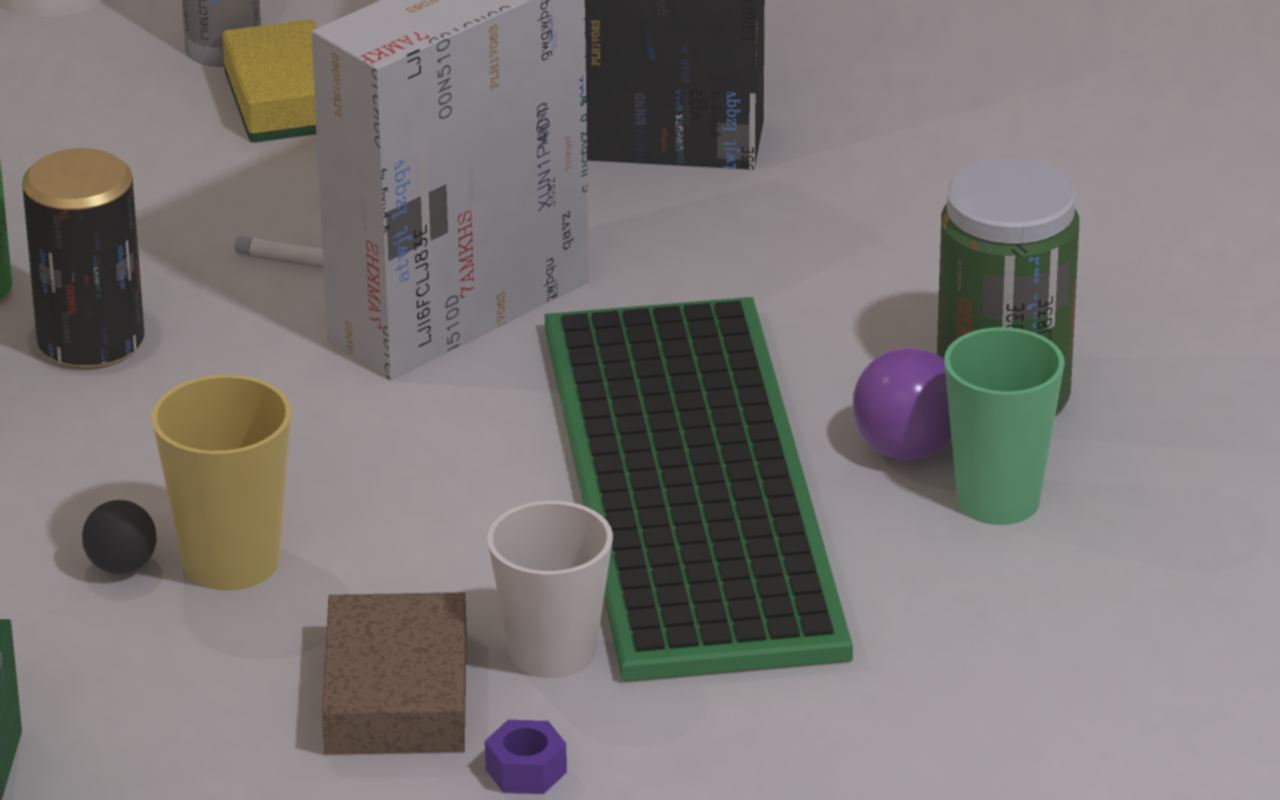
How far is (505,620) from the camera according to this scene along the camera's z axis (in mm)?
2727

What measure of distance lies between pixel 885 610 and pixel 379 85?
42.7 cm

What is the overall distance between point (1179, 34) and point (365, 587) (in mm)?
810

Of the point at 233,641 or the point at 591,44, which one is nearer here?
the point at 233,641

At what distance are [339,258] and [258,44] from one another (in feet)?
1.072

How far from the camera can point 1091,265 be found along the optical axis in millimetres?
3080

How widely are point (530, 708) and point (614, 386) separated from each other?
294mm

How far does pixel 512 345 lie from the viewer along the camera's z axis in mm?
3010

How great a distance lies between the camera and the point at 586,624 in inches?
107.01

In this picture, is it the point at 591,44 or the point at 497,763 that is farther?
the point at 591,44

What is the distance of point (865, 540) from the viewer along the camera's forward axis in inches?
111.82

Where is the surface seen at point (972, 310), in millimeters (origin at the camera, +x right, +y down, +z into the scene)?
(195, -53, 2886)

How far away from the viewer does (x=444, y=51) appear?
113.69 inches

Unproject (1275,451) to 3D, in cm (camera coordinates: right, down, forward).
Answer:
(37.7, 3.1, 291.1)

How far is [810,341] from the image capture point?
3.011 meters

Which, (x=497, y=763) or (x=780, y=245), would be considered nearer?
(x=497, y=763)

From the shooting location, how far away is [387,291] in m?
2.942
